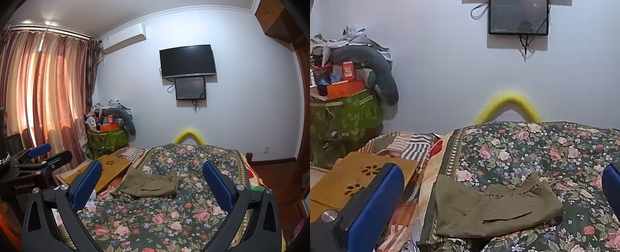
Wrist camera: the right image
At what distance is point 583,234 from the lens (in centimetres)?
44.7

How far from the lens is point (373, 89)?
167.1 centimetres

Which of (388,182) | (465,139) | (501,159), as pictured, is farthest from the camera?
(465,139)

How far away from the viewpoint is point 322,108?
4.642 feet

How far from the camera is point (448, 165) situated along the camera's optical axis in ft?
2.71

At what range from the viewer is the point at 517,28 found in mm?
1428

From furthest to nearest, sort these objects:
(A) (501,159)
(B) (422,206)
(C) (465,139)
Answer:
(C) (465,139) → (A) (501,159) → (B) (422,206)

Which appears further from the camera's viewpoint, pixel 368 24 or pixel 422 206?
pixel 368 24

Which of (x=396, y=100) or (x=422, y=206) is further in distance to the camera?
(x=396, y=100)

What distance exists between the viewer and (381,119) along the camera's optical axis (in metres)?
1.82

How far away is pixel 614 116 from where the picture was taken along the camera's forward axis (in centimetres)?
160.4

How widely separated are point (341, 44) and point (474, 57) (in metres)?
0.99

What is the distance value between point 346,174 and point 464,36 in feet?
3.92

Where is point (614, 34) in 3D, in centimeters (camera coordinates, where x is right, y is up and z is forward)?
(106.4, 64.3, 138.2)

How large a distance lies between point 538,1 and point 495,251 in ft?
4.74

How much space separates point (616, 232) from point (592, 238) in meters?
0.07

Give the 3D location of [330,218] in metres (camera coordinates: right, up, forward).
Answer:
(-0.054, -0.037, 0.078)

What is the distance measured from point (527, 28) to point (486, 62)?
0.37 meters

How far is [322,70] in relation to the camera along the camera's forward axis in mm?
1521

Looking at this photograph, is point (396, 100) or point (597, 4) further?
point (396, 100)

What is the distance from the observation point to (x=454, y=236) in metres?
0.52

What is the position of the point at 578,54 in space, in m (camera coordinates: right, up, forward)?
(0.786, 0.494, 1.488)

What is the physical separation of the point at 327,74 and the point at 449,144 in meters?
1.18
